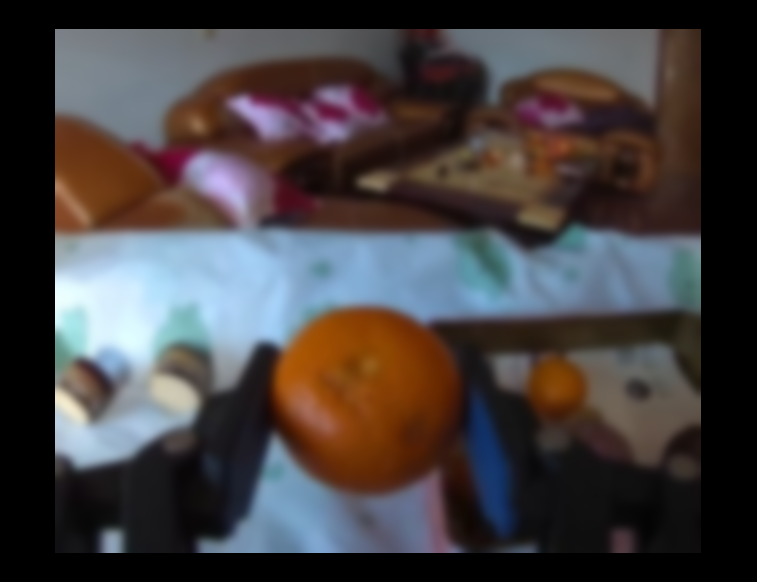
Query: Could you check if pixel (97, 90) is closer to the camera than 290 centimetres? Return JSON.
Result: {"value": true}
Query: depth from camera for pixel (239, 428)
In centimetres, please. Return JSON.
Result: {"value_cm": 9}
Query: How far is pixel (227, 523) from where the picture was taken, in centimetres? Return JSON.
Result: {"value_cm": 7}
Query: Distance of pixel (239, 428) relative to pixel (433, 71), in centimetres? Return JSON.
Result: {"value_cm": 417}
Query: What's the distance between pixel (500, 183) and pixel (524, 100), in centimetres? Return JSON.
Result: {"value_cm": 230}
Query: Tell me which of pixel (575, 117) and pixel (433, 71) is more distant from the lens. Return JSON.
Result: {"value": "pixel (433, 71)"}
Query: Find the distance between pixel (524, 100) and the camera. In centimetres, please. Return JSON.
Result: {"value_cm": 349}
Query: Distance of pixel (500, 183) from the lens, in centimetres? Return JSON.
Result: {"value_cm": 170}
